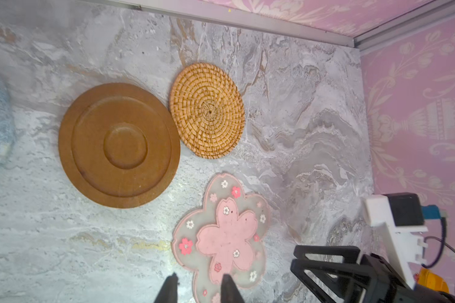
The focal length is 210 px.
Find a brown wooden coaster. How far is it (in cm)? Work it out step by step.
Location: (119, 137)
Opposite edges: (119, 83), (119, 207)
Span in pixels = 207 − 83 = 124 px
Physical span ≈ 10.8 cm
Depth = focal length × physical span / span in pixels = 210 × 10.8 / 124 = 18.3 cm
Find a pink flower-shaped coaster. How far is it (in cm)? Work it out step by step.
Location: (216, 244)
Opposite edges: (192, 286), (261, 196)
Span in pixels = √((261 − 192)² + (286 − 196)²) = 113 px
Physical span ≈ 14.4 cm
Depth = focal length × physical span / span in pixels = 210 × 14.4 / 113 = 26.8 cm
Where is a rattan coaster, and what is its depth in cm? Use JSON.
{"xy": [206, 108], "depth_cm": 24.7}
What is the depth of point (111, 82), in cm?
19.9
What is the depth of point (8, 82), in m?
0.159
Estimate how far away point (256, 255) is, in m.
0.289
